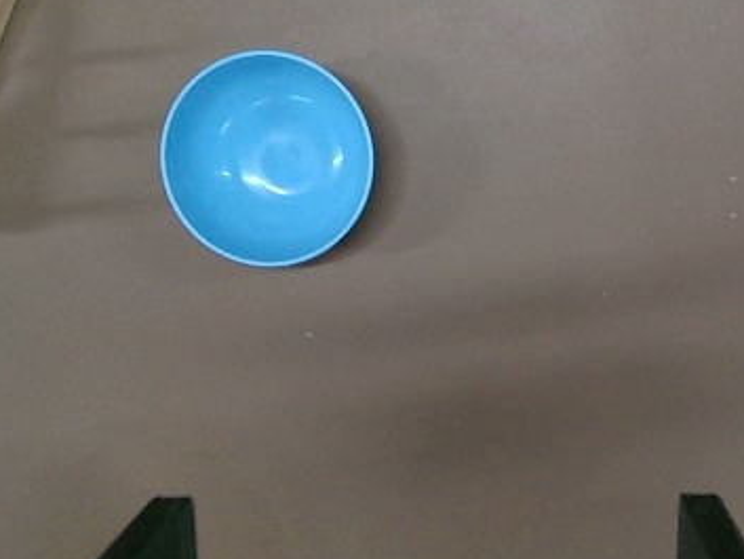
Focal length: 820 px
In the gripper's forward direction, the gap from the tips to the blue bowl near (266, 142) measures 0.393 meters.
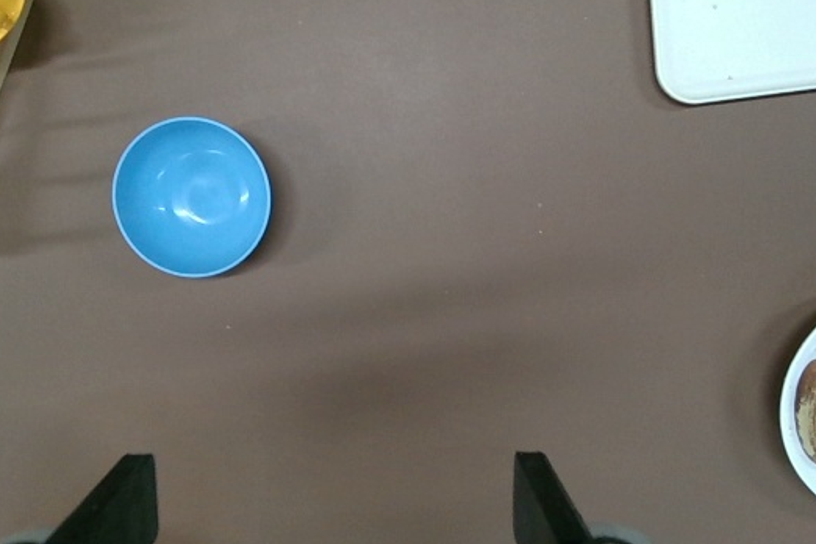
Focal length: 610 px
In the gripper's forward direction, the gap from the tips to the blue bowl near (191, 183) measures 0.390 meters.
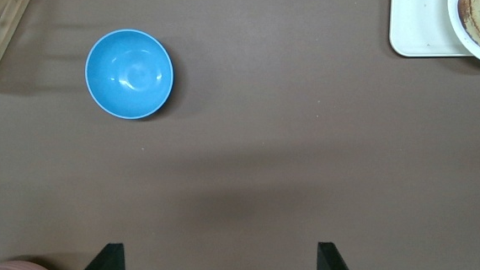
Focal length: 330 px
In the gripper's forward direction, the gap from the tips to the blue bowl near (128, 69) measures 0.381 meters.
